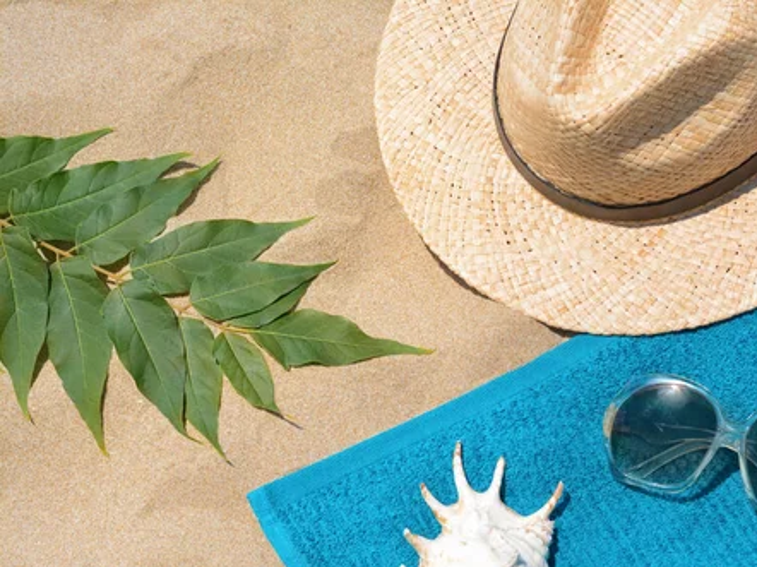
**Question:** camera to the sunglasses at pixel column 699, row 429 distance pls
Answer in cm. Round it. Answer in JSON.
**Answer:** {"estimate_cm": 83}

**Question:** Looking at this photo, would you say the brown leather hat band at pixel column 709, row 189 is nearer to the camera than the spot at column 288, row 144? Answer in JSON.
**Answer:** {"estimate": true}

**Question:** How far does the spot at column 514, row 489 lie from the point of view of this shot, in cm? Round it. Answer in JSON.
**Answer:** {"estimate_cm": 85}

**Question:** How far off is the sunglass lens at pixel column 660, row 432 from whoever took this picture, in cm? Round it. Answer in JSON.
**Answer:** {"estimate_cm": 83}

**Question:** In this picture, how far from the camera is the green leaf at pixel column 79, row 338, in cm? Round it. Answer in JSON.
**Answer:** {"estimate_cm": 85}

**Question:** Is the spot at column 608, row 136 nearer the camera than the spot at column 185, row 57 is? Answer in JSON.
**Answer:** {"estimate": true}

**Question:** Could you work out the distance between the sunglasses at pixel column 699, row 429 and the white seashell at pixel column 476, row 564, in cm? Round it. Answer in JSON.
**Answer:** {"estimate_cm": 15}

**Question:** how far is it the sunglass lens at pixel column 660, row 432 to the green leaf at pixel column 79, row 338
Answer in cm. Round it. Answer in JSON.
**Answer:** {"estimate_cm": 34}

